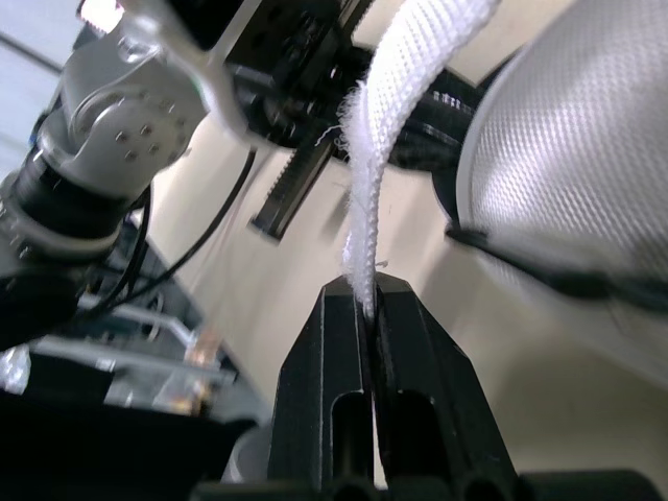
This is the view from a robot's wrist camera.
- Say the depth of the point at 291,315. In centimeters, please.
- The depth is 20.3 centimeters.
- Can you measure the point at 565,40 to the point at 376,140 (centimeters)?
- I'd say 5.0 centimeters.
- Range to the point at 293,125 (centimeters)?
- 15.8 centimeters from the camera.
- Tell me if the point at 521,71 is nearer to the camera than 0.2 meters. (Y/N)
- Y
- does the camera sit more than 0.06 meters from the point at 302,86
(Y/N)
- Y
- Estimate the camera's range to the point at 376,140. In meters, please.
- Looks like 0.072 meters.
